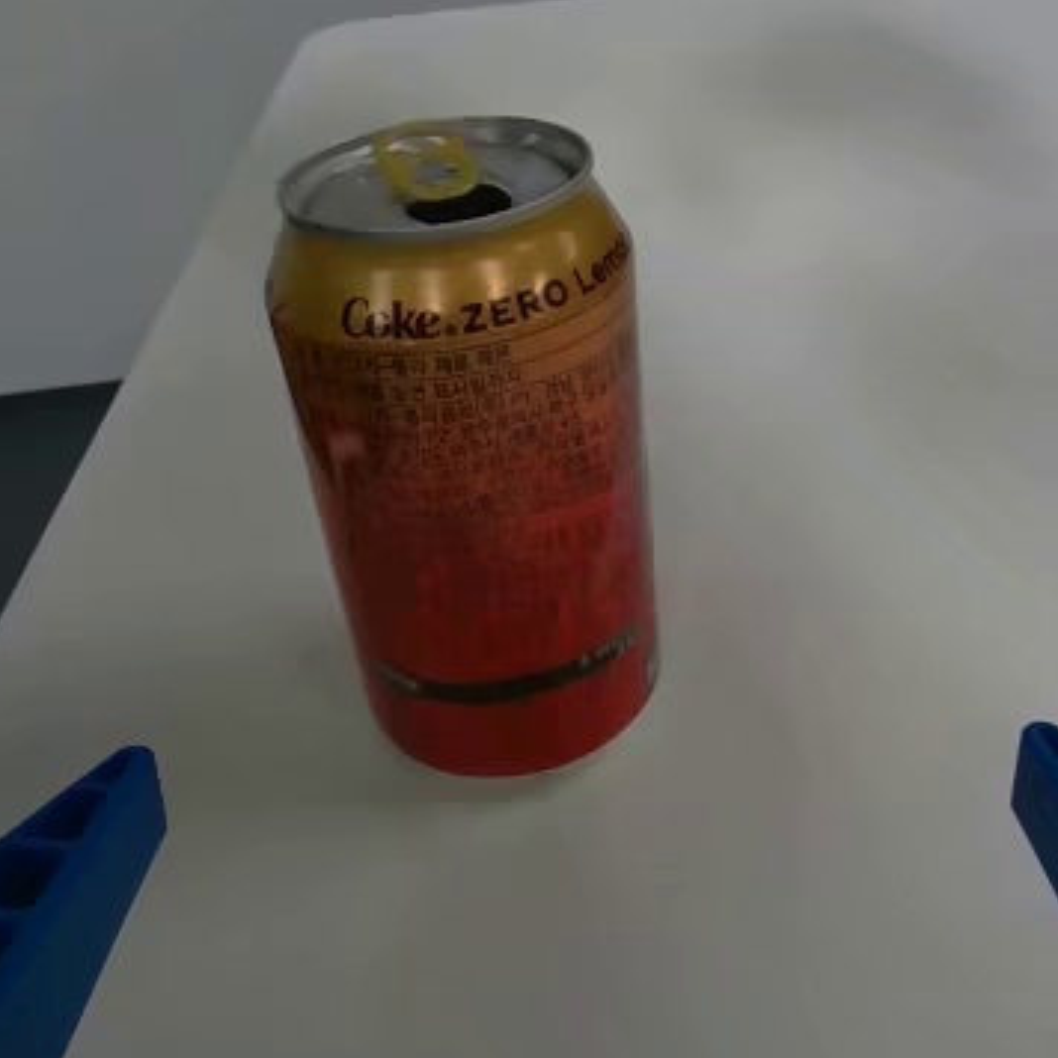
the can near (x=468, y=453) width: 6.1 cm.
physical length of the can near (x=468, y=453): 13.0 cm.
